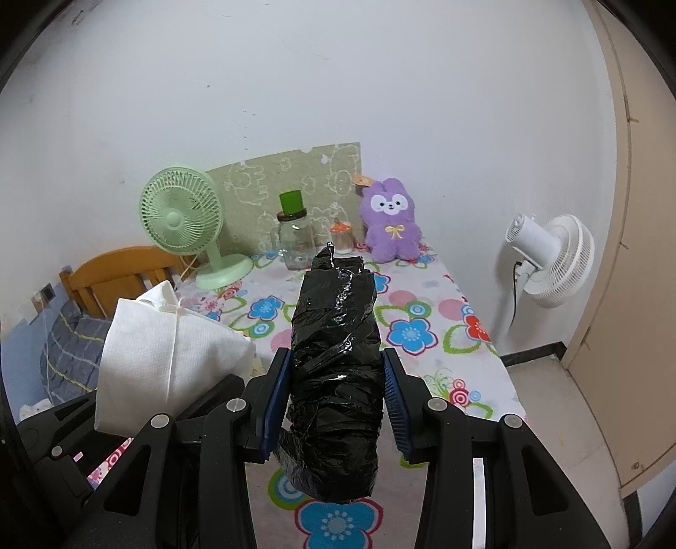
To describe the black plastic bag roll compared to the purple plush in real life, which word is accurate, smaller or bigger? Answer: Smaller.
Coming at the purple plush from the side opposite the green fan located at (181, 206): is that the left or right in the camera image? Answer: Right.
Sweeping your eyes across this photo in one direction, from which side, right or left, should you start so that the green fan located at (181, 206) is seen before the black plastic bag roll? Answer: Left.
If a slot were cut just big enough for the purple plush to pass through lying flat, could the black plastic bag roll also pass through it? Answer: Yes.
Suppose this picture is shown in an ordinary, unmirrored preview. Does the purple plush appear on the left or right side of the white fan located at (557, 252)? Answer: Left.
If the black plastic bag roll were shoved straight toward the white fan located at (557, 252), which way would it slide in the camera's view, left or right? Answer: Right.
